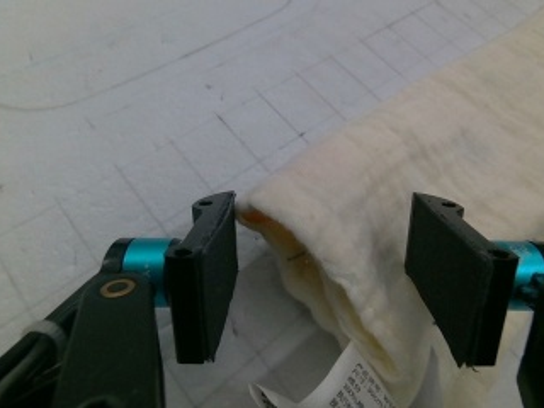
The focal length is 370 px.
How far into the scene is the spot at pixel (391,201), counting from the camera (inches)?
About 3.8 in
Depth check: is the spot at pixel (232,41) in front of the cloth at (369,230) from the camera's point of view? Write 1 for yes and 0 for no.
0
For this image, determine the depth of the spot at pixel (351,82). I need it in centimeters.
About 15.3 cm
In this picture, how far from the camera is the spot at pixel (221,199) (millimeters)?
About 90 mm
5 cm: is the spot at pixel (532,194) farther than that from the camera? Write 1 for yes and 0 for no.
1
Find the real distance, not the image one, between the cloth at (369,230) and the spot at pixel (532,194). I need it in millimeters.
About 61 mm
